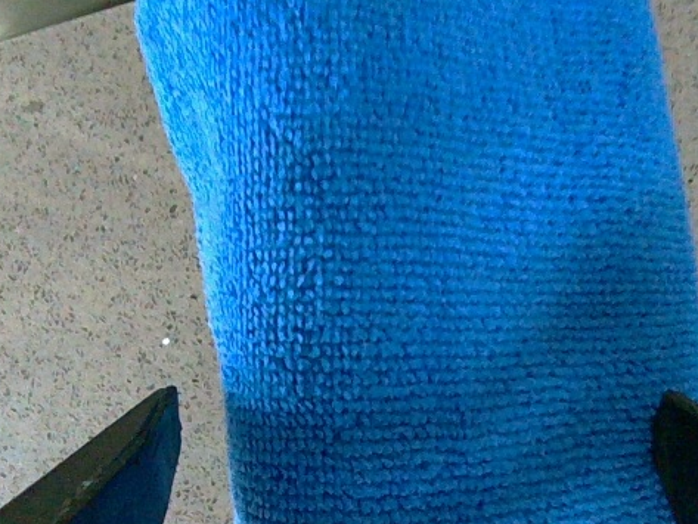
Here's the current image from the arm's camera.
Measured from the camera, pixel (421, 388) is 8.7 centimeters away.
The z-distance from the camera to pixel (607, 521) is 9.3 centimeters.
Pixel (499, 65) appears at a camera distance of 10.4 centimeters.
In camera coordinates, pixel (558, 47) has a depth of 11.0 centimeters.
